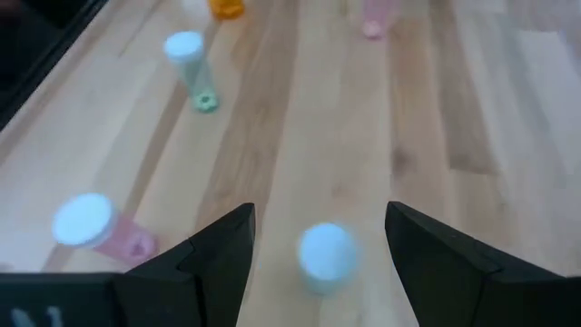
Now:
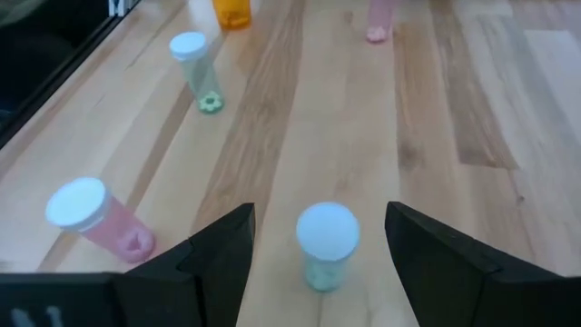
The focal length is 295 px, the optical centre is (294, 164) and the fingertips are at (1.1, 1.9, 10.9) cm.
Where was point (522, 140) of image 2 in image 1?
[507, 146]
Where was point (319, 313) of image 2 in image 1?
[317, 315]
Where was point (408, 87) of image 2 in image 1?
[401, 88]
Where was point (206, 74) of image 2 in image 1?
[199, 70]
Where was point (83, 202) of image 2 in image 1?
[90, 219]
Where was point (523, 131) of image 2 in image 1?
[509, 137]
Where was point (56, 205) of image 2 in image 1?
[63, 223]
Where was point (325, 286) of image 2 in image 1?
[323, 289]
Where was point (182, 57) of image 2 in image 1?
[177, 59]
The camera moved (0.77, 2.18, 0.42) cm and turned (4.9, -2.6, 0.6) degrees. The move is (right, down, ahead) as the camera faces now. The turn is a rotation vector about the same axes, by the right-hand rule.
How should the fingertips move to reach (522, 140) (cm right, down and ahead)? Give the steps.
Same point in image 1: (507, 146)
Lens distortion: small
Without the rotation = (507, 146) rotated by (-4.9, 2.6, -0.6) degrees = (528, 169)
Parallax in y = 169 - 140 = 29 px
Pixels from centre = 169 - 164 = 5 px
Depth = (focal length * move down - pixels from centre * move ahead) / parallax = (295 * 2.18 - 5 * 0.42) / 29 = (643.1 - 2.1) / 29 = 641 / 29 = 22.1 cm
Right of the camera: about 17.3 cm
Down from the camera: about -1.8 cm
Offset = (right, down, depth) - fingertips = (17.3, -1.8, 22.1) - (1.1, 1.9, 10.9) = (16.2, -3.7, 11.2) cm
If I closed now, would that point be between the fingertips? no
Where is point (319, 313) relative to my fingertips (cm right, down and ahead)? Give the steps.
Same point in image 1: (317, 315)
Lens distortion: small
Without the rotation = (317, 315) rotated by (-4.9, 2.6, -0.6) degrees = (334, 349)
Parallax in y = 349 - 313 = 36 px
Pixels from centre = 349 - 164 = 185 px
Depth = (focal length * move down - pixels from centre * move ahead) / parallax = (295 * 2.18 - 185 * 0.42) / 36 = (643.1 - 77.7) / 36 = 565.4 / 36 = 15.7 cm
Right of the camera = (x - centre x) * depth / focal length = (319 - 294) * 15.7 / 295 = 1.3 cm
Down from the camera = (y - centre y) * depth / focal length = (313 - 164) * 15.7 / 295 = 7.9 cm
Offset = (right, down, depth) - fingertips = (1.3, 7.9, 15.7) - (1.1, 1.9, 10.9) = (0.2, 6.0, 4.8) cm
If I closed now, would that point be between the fingertips? no
